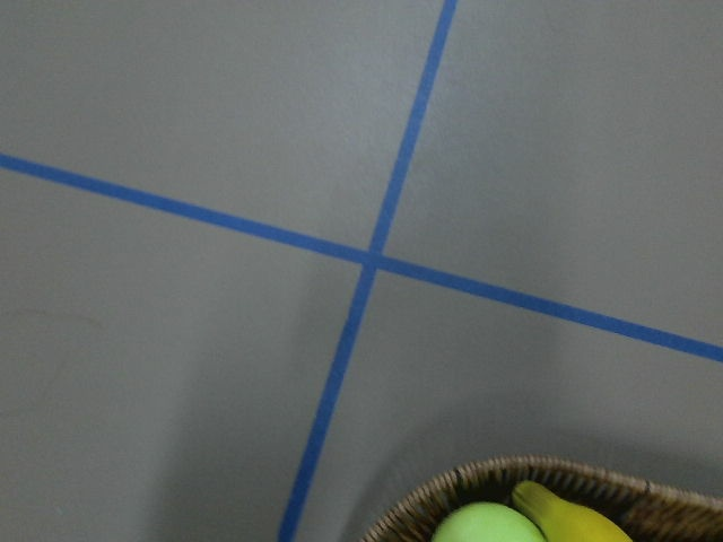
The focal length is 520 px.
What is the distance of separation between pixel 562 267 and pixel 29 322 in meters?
0.352

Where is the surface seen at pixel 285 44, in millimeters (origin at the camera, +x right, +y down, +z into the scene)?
(-57, -168, 389)

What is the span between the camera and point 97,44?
385 millimetres

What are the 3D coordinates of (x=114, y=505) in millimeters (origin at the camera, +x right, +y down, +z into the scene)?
(-148, 142, 311)

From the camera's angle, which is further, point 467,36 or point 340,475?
point 467,36

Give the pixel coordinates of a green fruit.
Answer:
(486,526)

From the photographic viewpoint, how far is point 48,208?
0.354 metres

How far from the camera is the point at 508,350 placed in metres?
0.339

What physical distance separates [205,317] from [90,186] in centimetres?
12.4

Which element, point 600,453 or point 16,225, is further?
point 16,225

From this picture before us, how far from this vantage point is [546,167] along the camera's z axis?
369 millimetres

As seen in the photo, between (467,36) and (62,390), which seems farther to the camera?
(467,36)

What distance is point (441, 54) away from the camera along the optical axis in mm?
389

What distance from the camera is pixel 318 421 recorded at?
1.069 feet

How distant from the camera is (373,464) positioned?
32.0 cm

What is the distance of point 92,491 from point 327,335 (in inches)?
6.65

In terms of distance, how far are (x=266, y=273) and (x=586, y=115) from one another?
257 mm

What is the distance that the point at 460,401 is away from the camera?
33.0 cm
